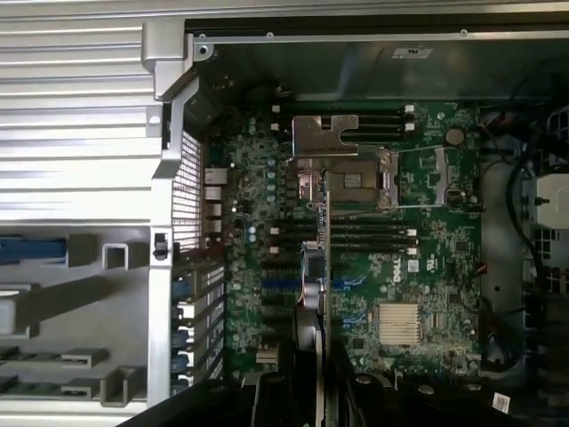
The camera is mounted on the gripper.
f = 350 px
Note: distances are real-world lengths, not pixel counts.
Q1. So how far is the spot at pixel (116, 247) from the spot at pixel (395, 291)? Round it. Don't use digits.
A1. thirty-two centimetres

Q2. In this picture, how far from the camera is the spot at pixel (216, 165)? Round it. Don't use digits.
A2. forty centimetres

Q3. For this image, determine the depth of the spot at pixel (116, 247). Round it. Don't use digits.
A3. forty centimetres

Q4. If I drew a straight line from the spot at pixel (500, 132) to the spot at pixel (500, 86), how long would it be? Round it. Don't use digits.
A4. six centimetres

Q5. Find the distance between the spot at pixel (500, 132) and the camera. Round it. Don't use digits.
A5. thirty-nine centimetres

